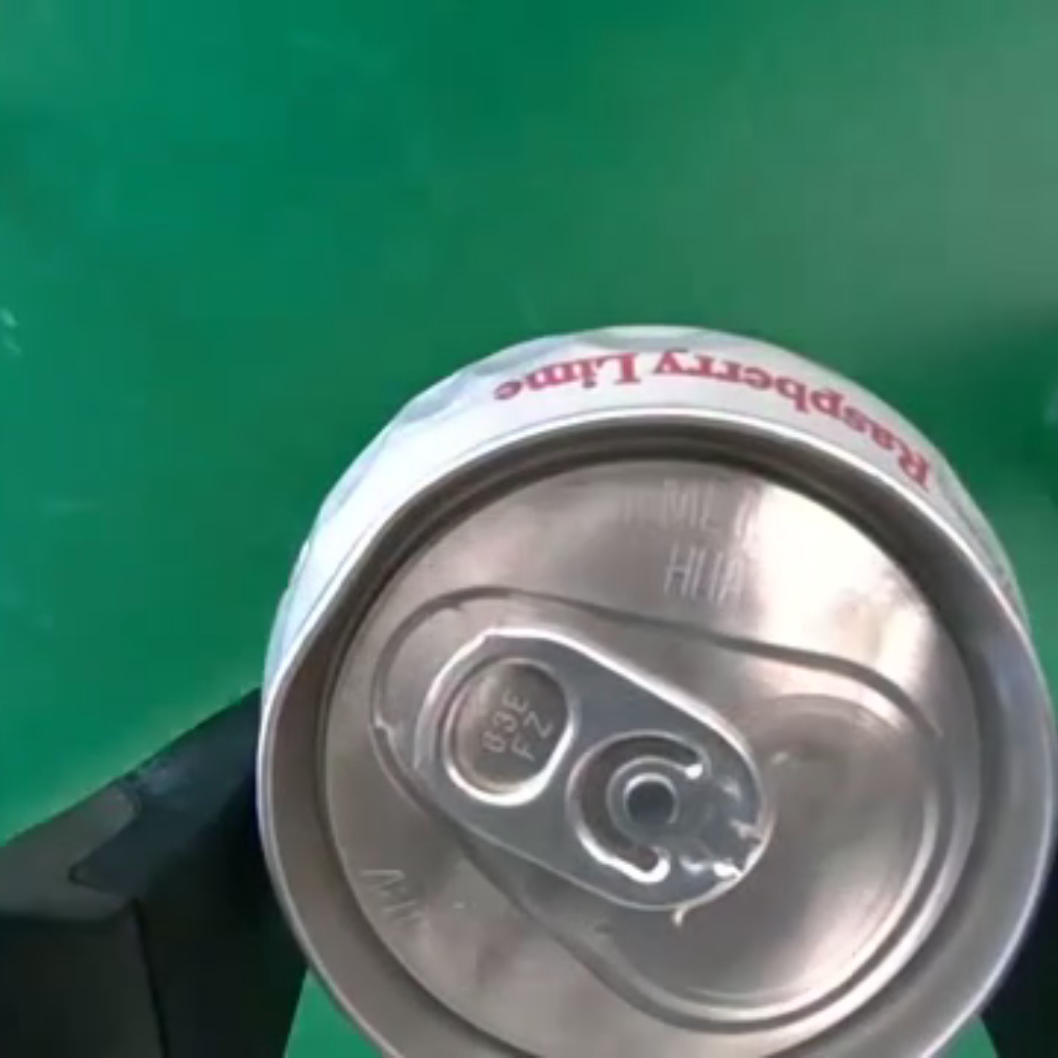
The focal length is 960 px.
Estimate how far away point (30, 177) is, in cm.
18.7
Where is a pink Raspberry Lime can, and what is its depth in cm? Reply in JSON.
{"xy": [653, 703], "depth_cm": 8.0}
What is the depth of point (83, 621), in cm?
20.2
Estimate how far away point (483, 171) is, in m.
0.181
